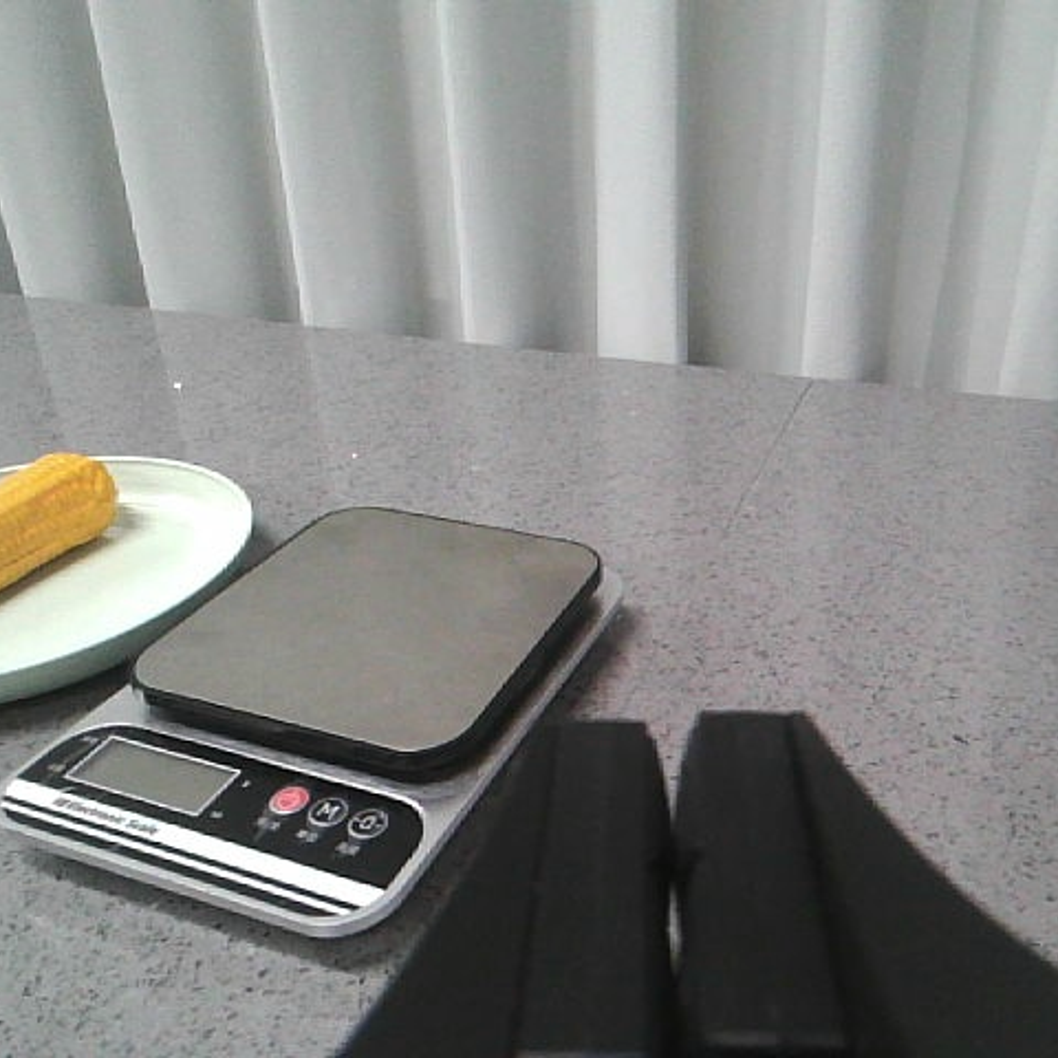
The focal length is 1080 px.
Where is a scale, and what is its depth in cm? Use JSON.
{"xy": [287, 761], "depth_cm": 36.4}
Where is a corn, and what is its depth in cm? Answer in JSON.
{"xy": [58, 501], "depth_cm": 50.4}
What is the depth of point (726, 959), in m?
0.08
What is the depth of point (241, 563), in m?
0.52
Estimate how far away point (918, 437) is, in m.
0.65
